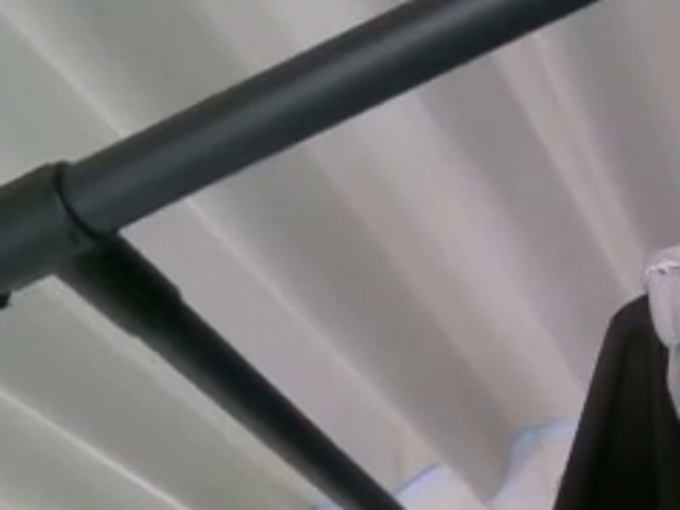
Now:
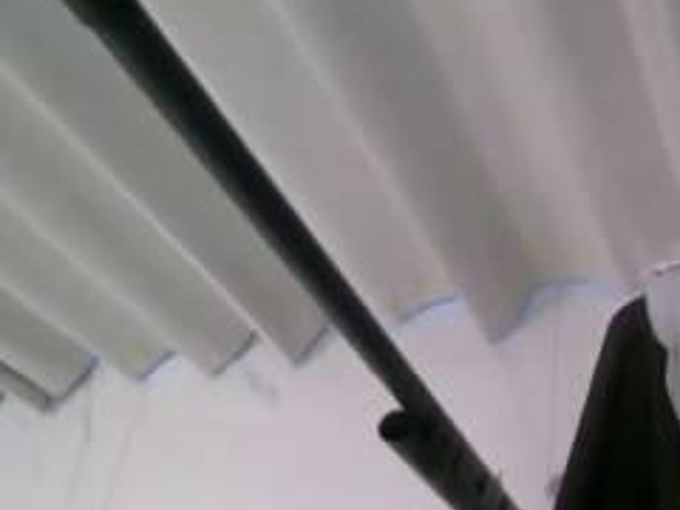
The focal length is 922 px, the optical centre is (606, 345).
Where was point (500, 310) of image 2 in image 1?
[485, 464]
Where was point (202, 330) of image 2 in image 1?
out of view
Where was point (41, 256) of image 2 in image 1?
out of view
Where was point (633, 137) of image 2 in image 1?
[582, 271]
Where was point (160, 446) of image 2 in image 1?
out of view
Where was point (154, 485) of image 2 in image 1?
out of view
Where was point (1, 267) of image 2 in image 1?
out of view
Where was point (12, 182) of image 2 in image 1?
out of view
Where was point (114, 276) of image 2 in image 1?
out of view
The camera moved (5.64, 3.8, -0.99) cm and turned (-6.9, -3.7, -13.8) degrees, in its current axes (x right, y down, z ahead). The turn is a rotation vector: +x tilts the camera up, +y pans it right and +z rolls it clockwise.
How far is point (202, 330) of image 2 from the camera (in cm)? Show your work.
Match in image 1: out of view, so can't triangulate
Estimated depth ≈ 160.0 cm
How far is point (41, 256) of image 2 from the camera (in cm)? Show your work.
Match in image 1: out of view, so can't triangulate
Estimated depth ≈ 142.6 cm
